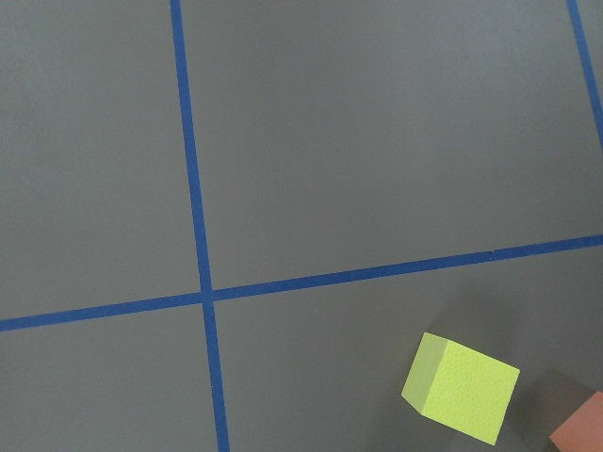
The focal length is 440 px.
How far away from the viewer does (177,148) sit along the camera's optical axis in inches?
16.07

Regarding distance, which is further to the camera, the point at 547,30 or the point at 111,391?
the point at 547,30

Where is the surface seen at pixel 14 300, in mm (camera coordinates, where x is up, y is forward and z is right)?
(-65, 386, -254)

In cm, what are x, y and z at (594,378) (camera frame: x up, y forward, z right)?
(-13.7, 39.6, 26.8)

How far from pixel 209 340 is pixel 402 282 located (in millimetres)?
182

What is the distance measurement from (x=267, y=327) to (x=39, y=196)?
239mm

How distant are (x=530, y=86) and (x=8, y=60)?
0.50 metres

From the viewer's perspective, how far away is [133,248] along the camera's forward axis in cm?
39.5

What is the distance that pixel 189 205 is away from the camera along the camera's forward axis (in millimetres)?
402

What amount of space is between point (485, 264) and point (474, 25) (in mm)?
237

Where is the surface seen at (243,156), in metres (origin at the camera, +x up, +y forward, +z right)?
(0.067, 0.410, -0.054)

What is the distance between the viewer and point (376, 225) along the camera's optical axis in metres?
0.41

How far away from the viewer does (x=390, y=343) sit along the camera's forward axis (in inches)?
15.52

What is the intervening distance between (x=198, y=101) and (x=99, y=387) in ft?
0.90

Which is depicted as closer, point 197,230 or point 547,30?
point 197,230

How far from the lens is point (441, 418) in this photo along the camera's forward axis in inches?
12.93

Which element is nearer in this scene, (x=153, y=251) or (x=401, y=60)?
(x=153, y=251)

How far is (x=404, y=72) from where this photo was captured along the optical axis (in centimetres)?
42.6

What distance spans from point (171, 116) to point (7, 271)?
0.663ft

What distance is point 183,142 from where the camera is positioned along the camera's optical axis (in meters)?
0.41

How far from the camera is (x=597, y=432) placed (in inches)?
14.20
